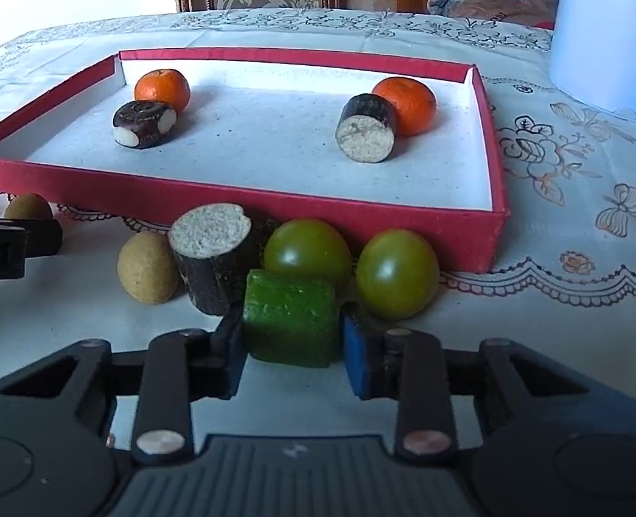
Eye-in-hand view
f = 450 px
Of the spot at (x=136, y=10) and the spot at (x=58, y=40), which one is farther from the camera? spot at (x=136, y=10)
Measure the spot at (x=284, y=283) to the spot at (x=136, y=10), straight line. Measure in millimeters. 960
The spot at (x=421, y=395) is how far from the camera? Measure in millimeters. 74
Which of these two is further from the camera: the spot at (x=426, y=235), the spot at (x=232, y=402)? spot at (x=426, y=235)
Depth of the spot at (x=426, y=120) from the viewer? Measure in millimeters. 271
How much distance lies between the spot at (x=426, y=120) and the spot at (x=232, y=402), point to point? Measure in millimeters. 207
